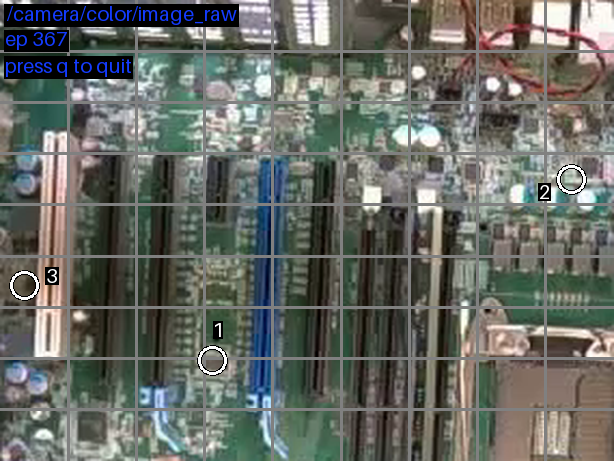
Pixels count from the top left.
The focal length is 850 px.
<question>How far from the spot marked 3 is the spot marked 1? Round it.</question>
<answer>8 cm</answer>
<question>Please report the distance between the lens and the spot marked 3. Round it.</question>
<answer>33 cm</answer>
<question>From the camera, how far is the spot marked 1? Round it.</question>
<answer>33 cm</answer>
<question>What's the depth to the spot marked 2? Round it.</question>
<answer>33 cm</answer>
